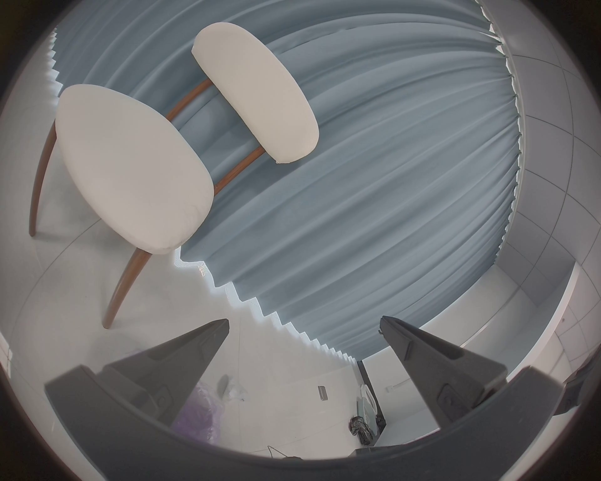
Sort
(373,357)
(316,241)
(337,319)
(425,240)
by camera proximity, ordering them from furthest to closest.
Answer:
1. (373,357)
2. (337,319)
3. (425,240)
4. (316,241)

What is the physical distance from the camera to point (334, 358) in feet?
5.053

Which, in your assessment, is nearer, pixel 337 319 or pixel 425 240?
pixel 425 240

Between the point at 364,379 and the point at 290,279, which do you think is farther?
the point at 364,379

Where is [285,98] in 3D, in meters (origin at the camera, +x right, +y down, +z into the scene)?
(-0.042, -0.413, 0.377)

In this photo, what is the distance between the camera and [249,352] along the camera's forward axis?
70.4cm

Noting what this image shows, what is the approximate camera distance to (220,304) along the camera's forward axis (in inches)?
29.23

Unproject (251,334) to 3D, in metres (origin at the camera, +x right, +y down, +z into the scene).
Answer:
(-0.270, 0.516, 0.797)

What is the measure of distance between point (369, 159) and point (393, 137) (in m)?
0.170

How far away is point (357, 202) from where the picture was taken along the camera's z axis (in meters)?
0.732

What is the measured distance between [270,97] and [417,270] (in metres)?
1.338

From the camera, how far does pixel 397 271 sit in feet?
3.273

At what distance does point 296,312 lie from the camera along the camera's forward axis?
1.056m

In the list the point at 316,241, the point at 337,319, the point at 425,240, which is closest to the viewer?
the point at 316,241

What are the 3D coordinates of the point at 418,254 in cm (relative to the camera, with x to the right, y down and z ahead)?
(79.7, 9.0, 94.5)

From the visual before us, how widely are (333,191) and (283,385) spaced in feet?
3.416

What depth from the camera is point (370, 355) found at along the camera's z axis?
2.106m

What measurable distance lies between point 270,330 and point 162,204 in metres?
0.993

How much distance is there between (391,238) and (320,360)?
1227mm

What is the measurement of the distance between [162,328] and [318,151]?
32.45 inches

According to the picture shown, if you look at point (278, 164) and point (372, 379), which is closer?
point (278, 164)

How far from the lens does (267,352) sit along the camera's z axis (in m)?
0.806

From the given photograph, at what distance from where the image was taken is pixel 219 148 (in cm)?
52.1
